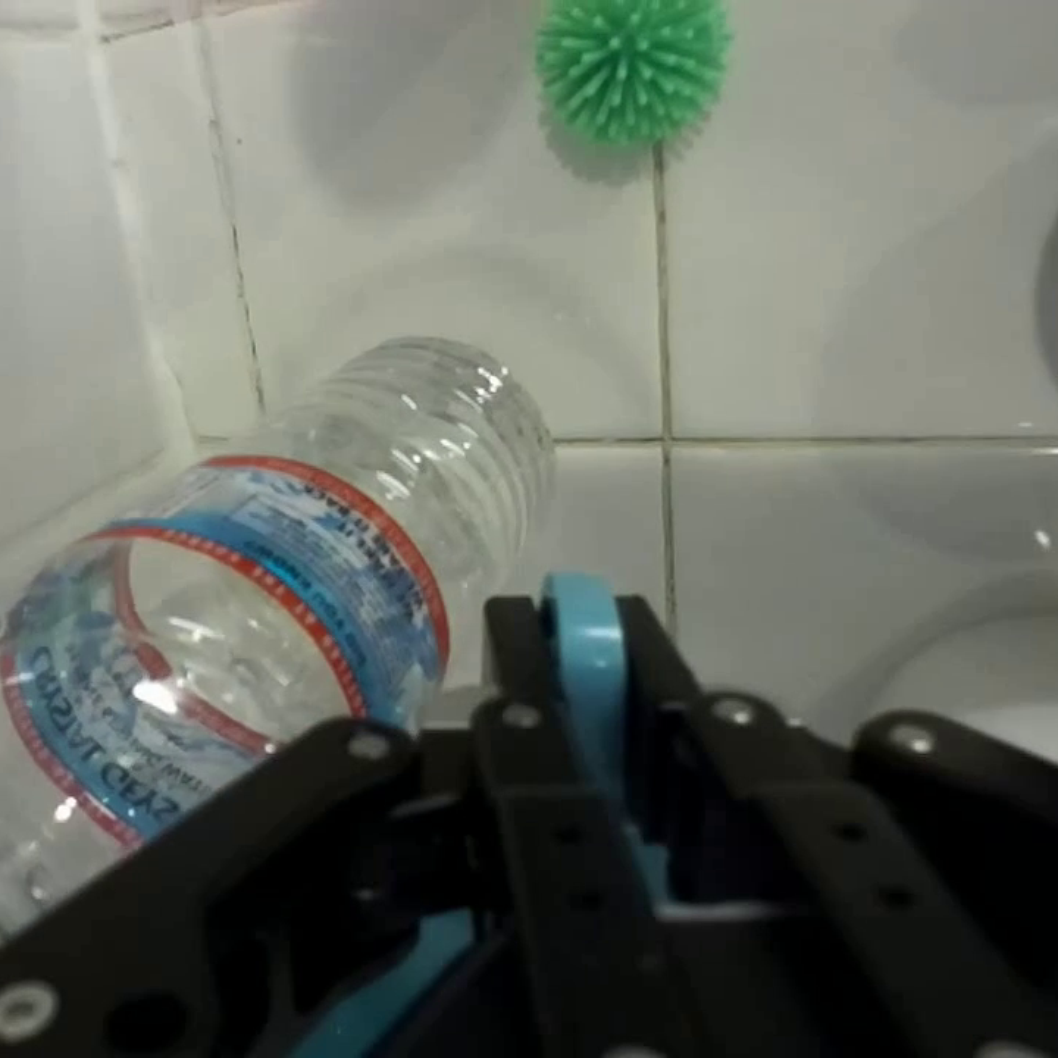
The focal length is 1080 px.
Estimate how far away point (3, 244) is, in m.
0.258
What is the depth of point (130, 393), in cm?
30.0
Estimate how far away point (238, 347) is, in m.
0.302
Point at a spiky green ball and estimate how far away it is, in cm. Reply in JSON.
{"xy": [634, 66], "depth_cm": 21.2}
